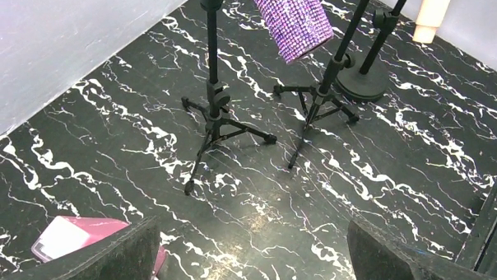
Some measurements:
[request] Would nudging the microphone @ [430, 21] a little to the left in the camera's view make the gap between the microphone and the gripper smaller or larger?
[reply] smaller
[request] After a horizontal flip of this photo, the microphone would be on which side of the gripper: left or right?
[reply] left
